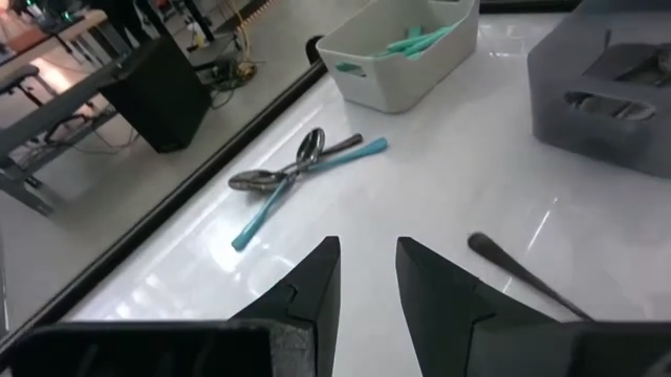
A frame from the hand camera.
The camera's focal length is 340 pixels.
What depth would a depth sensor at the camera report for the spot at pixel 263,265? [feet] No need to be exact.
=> 1
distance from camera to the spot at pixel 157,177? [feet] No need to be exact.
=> 7
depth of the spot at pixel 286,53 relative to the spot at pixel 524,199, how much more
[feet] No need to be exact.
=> 8
